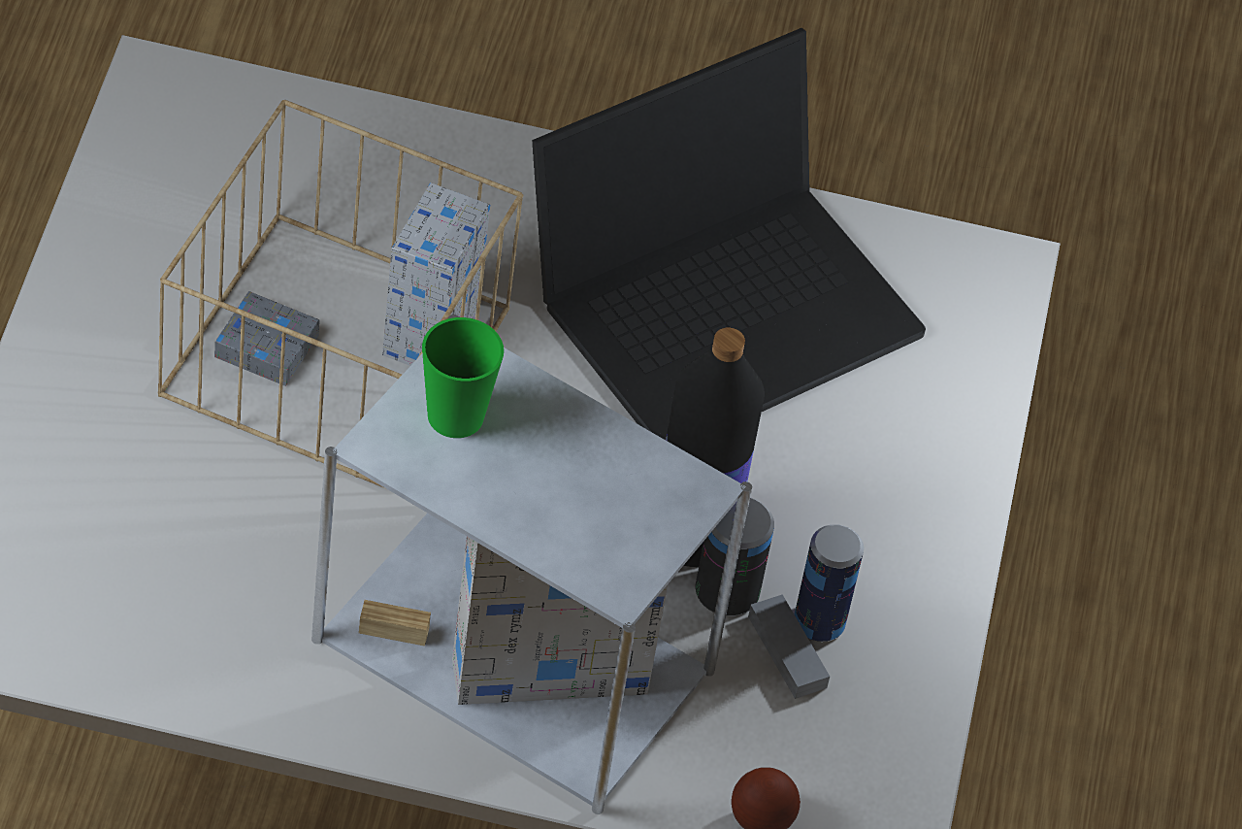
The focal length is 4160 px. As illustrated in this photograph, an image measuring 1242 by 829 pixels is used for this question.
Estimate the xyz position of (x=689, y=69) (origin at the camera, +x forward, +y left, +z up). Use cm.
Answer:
(590.6, -9.7, 48.9)

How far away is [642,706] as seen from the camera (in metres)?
4.11

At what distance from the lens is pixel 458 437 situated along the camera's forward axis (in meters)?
3.92

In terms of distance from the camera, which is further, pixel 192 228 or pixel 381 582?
pixel 192 228

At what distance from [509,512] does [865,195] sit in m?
2.01

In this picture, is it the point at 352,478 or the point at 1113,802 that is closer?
the point at 352,478

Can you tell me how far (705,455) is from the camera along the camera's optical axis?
4088 millimetres

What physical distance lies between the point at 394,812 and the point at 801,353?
99.0cm

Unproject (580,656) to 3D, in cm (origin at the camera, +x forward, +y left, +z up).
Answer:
(405.0, 3.9, -23.5)

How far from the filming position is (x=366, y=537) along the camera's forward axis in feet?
13.82

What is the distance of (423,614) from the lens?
411.8cm

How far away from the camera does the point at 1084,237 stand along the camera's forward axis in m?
5.78

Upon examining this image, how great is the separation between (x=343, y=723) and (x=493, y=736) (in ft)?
0.48

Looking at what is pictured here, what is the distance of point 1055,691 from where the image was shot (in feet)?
17.37

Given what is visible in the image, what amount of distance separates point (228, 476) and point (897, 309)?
748mm

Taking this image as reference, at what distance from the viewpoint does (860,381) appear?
4404 millimetres

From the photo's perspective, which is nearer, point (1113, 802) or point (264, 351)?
point (264, 351)
